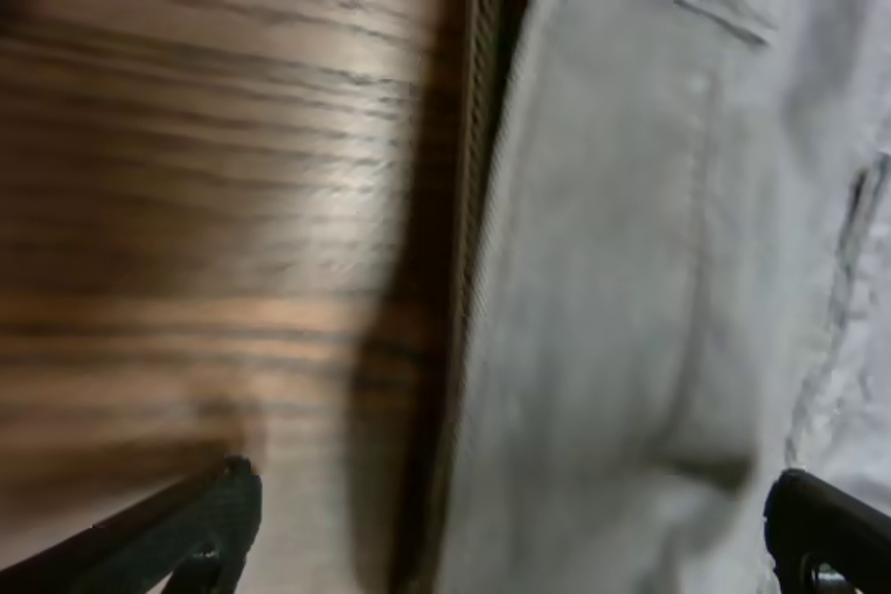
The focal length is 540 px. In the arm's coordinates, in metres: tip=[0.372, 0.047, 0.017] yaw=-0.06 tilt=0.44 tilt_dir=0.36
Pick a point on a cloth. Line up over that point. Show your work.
Cloth: at (754, 312)
Spot straight below the gripper: (464, 418)
Error right in the picture: about 0.083 m
Error up in the picture: about 0.015 m
Picture right, in the arm's axes = (cos(yaw), sin(yaw)) = (cos(-0.06), sin(-0.06)) = (0.998, -0.060)
Picture up, in the arm's axes = (-sin(yaw), cos(yaw)) = (0.060, 0.998)
Move = error right * picture right + error up * picture up = 0.083 * (0.998, -0.060) + 0.015 * (0.060, 0.998) = (0.084, 0.010) m
Target = tip + move = (0.372, 0.047) + (0.084, 0.010) = (0.456, 0.057) m
Length of the move = sqrt(0.084^2 + 0.010^2) = 0.085 m
Lined up already (within 0.02 m)? 0.085 >= 0.02, so no
